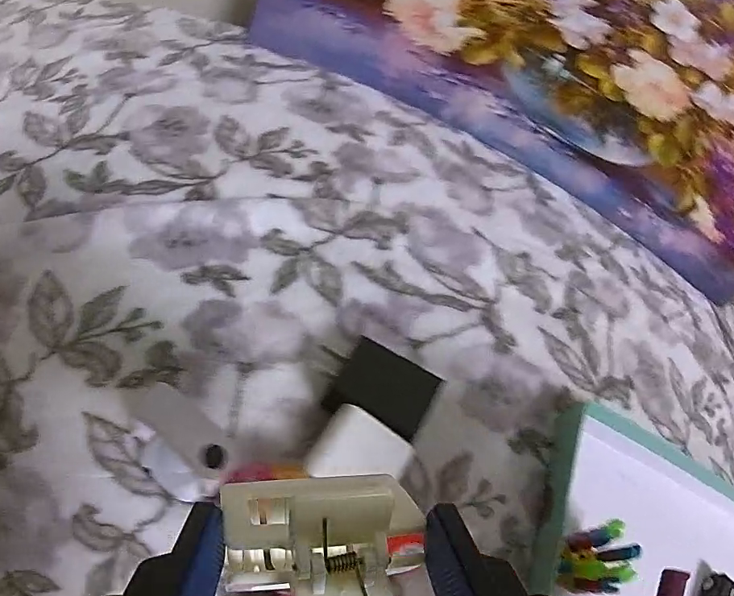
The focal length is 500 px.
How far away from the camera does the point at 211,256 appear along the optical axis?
0.28m

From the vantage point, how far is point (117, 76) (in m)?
0.35

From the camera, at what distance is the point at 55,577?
16.1 cm

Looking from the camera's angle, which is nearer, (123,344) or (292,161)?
(123,344)

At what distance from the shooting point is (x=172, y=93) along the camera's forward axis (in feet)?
1.17

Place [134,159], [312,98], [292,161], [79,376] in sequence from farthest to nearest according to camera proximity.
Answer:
[312,98] > [292,161] > [134,159] > [79,376]

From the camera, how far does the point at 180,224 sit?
278mm

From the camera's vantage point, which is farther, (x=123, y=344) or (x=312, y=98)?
(x=312, y=98)

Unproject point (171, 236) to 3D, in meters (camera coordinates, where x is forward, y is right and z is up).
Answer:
(0.278, -0.115, 0.040)

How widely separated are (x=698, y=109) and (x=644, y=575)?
1.295 ft

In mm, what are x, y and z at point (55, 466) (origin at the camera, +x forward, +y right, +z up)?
(188, -146, -74)

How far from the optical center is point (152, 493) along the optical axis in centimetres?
19.9

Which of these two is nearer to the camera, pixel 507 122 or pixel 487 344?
pixel 487 344

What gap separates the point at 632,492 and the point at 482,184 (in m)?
0.27

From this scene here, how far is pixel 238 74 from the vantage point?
0.39 metres

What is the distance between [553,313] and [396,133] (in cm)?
19.5

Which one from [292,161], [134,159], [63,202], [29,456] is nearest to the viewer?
[29,456]

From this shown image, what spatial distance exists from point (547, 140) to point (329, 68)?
0.21 m

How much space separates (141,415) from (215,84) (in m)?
0.30

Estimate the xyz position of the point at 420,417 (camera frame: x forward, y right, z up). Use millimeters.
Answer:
(237, 27, -58)

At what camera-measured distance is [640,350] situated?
0.37 metres

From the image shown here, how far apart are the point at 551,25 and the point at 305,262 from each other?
30.1 centimetres

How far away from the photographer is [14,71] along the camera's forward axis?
32.5cm
